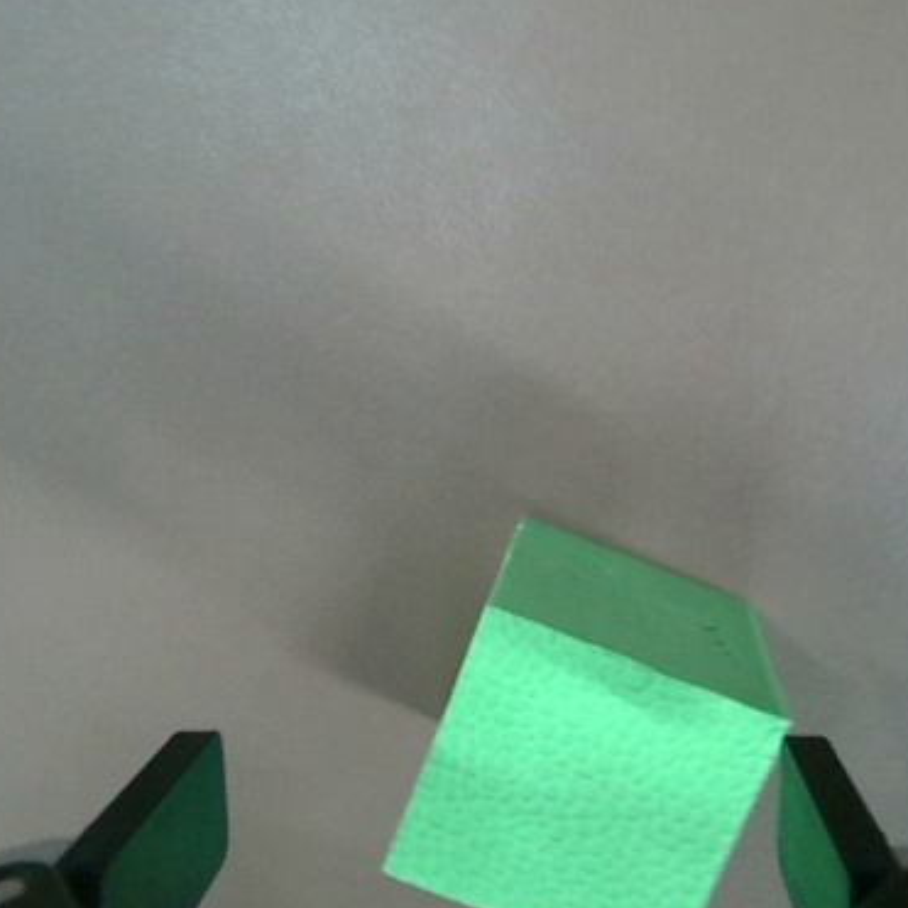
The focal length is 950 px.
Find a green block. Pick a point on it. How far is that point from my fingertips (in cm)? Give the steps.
Where the fingertips would meet: pixel (501, 790), depth ~ 16.4 cm
Green block: pixel (615, 715), depth ~ 17.5 cm
Forward = object depth - fingertip depth = 17.5 - 16.4 = 1.1 cm
Right of the fingertips ~ 2.0 cm
Down from the fingertips ~ -1.0 cm
Total distance = sqrt(forward**2 + right**2 + down**2) = sqrt(1.1**2 + 2.0**2 + (-1.0)**2) = 2.5 cm
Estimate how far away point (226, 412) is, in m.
0.233
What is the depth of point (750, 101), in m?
0.213
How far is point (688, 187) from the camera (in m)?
0.217
